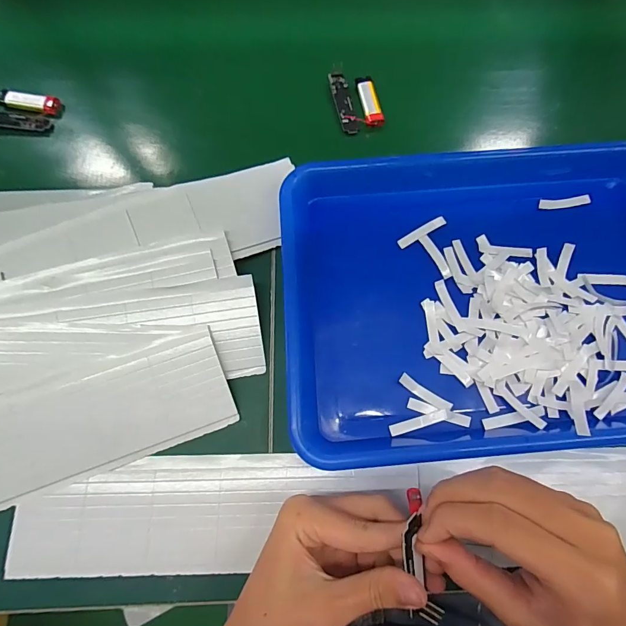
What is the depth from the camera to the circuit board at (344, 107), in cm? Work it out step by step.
Edge pixels: (333, 72), (354, 135)
True span parallel to the image plane ≈ 6.6 cm
Apparent span = √((354 − 333)² + (135 − 72)²) = 66 px
Focal length ≈ 390 px
Depth = focal length × true span ÷ apparent span = 390 × 6.6 ÷ 66 = 39.0 cm
